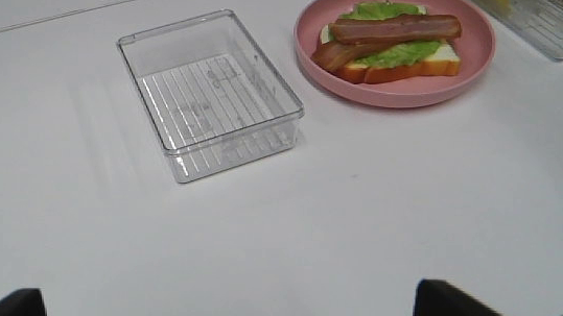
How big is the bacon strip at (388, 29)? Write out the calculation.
True size: about 13.5 cm
Opposite edges: (332, 33), (460, 25)
Size in pixels = sqrt((460 - 332)^2 + (33 - 25)^2) = 128 px
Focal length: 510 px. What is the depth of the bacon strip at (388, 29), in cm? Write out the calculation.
Depth = focal length * true size / size in pixels = 510 * 13.5 / 128 = 53.8 cm
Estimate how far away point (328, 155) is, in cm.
49.1
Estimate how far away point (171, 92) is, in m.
0.567
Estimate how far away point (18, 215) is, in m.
0.464
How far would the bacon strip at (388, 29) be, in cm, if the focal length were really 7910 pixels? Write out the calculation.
Depth = focal length * true size / size in pixels = 7910 * 13.5 / 128 = 834.3 cm
